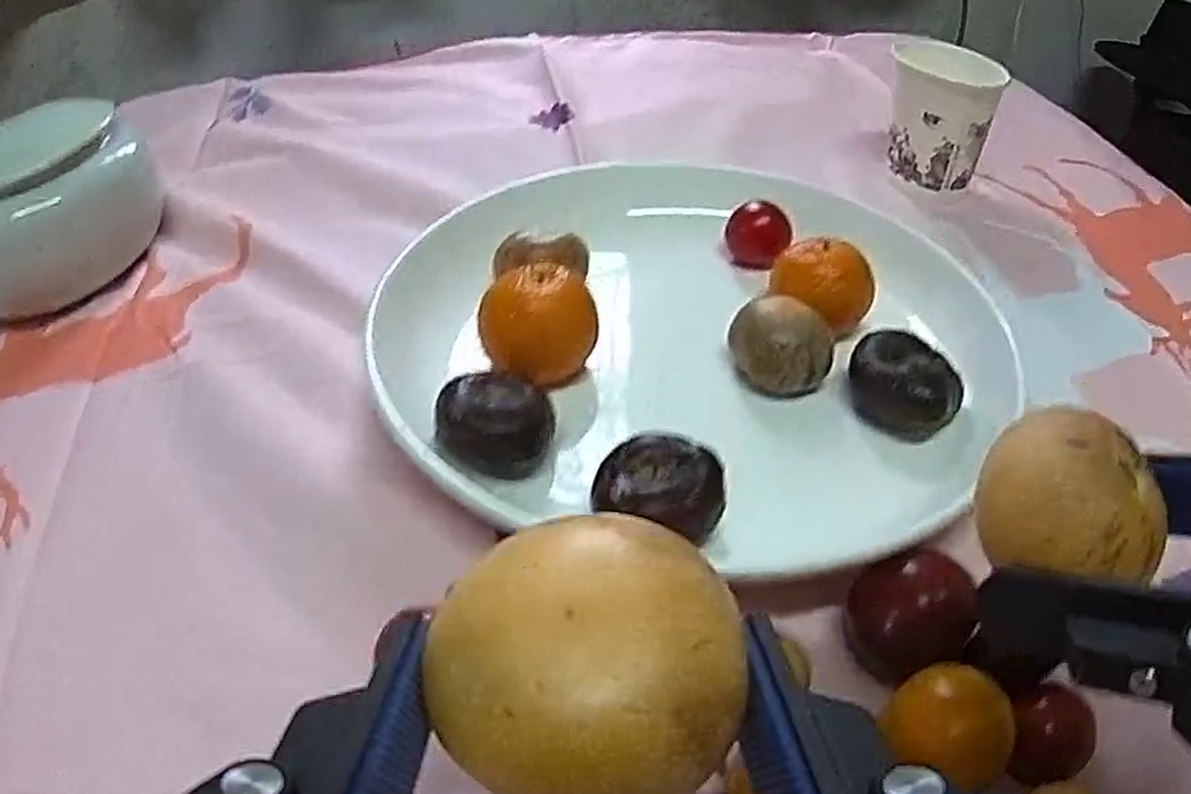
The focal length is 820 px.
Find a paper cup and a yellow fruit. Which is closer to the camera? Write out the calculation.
Paper cup: pixel (950, 88), depth ~ 38.1 cm
Yellow fruit: pixel (582, 661), depth ~ 9.6 cm
Depths: 9.6 < 38.1
Closer: yellow fruit
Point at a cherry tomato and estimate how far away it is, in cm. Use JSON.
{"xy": [760, 230], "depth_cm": 36.2}
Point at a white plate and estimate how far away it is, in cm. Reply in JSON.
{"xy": [826, 494], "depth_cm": 27.2}
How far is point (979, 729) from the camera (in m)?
0.177
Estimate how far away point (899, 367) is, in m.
0.285
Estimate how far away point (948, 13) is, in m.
1.052
